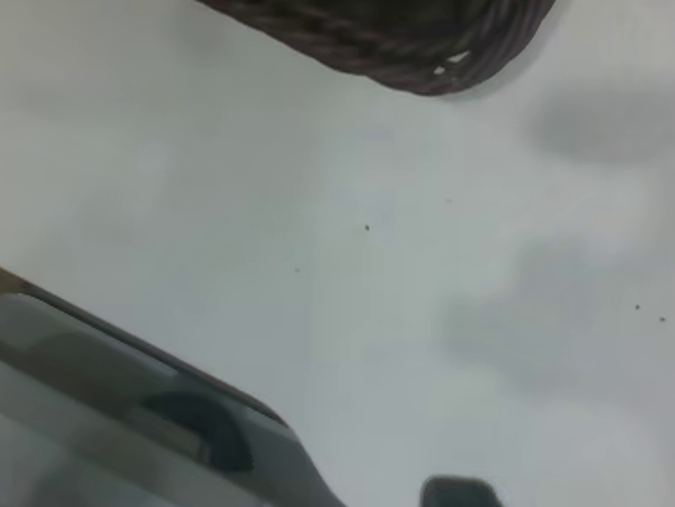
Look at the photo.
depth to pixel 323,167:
17.4 in.
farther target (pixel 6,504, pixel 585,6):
Pixel 6,504.
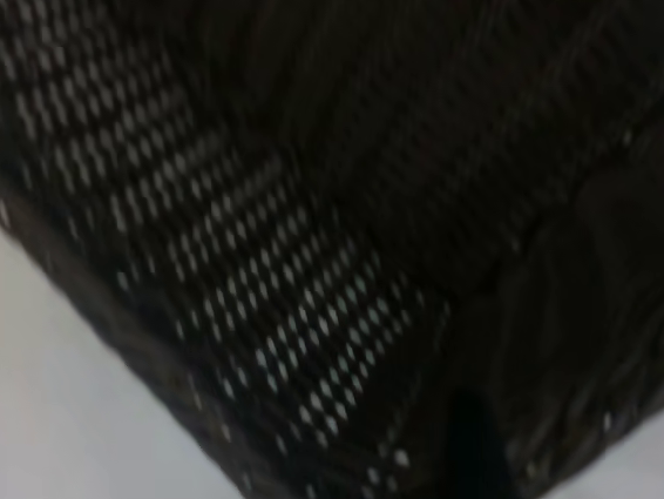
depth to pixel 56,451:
14.9 in.
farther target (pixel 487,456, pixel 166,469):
Pixel 166,469.
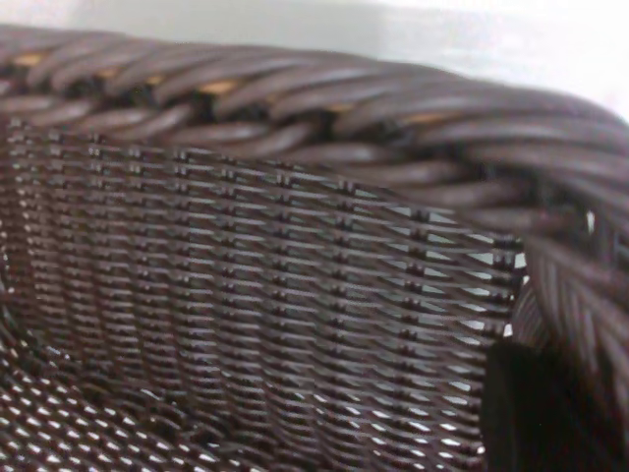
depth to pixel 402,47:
8.2 in.
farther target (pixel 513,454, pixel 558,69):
Pixel 558,69.
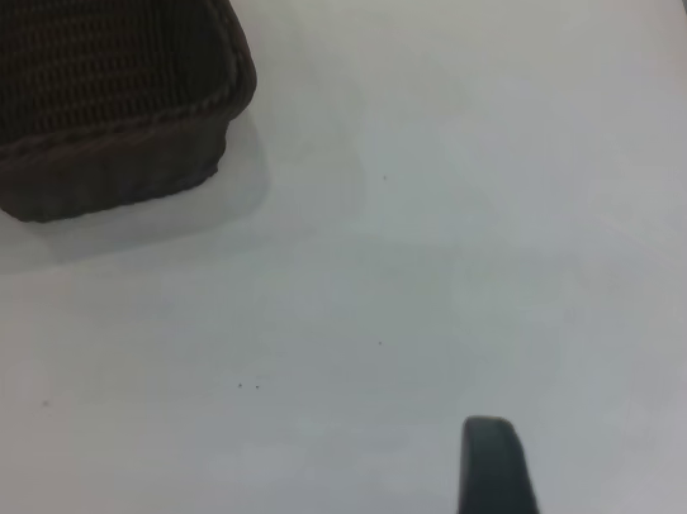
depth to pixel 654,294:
19.8 in.
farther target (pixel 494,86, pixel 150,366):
Pixel 494,86.
